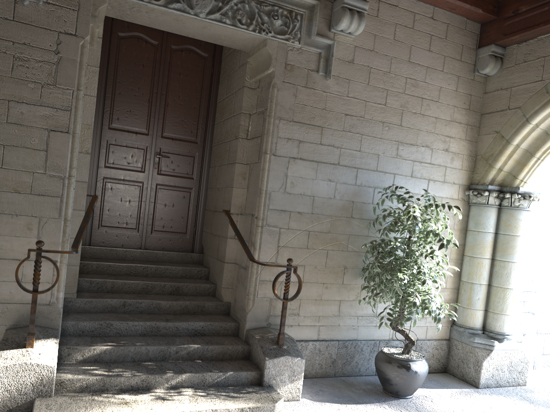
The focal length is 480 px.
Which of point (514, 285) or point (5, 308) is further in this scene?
point (514, 285)

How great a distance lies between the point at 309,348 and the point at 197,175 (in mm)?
1932

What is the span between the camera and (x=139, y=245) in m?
4.37

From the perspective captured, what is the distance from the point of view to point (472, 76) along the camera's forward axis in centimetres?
424

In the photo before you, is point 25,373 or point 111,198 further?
point 111,198

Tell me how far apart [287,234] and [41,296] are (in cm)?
174

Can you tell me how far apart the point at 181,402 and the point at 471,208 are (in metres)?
3.00

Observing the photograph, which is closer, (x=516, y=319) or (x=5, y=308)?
(x=5, y=308)

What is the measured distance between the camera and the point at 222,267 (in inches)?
154

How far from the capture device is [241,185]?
12.7 ft

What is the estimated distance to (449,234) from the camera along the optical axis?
368cm

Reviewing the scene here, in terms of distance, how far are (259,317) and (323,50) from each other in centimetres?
208

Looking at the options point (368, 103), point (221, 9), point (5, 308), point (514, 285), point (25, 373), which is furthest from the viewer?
point (514, 285)

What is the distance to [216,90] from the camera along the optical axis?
4512mm

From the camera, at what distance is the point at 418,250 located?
3.43m

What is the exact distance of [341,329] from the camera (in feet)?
12.8

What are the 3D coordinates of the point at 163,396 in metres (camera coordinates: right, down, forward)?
(-0.67, 1.01, 2.85)

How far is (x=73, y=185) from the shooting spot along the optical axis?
3.04m

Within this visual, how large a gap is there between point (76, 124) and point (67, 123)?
2.0 inches

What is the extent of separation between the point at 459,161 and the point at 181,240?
8.70ft

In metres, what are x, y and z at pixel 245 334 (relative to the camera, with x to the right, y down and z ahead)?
(-0.22, 0.80, 3.57)

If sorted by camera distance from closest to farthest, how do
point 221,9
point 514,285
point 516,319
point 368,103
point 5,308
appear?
point 5,308, point 221,9, point 368,103, point 514,285, point 516,319

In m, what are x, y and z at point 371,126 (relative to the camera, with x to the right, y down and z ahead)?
(0.79, -0.83, 3.86)
